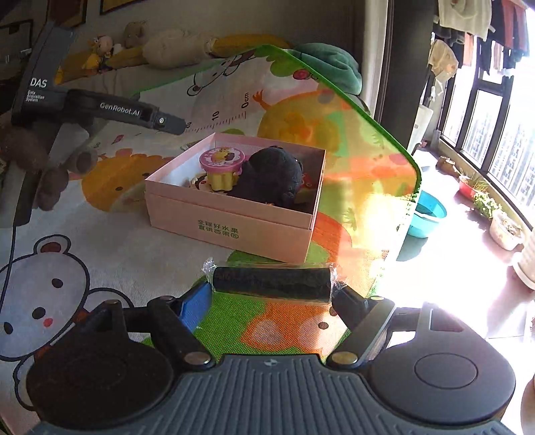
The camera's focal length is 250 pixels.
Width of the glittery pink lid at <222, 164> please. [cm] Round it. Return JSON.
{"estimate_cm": 5}

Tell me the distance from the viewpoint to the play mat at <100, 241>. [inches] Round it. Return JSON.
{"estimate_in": 11}

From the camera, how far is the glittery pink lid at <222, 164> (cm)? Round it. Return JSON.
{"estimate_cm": 29}

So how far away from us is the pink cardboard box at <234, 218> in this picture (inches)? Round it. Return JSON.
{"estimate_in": 10}

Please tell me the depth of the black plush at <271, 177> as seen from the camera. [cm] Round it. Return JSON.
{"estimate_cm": 27}

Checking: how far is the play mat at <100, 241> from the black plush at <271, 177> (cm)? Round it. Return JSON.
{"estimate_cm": 23}

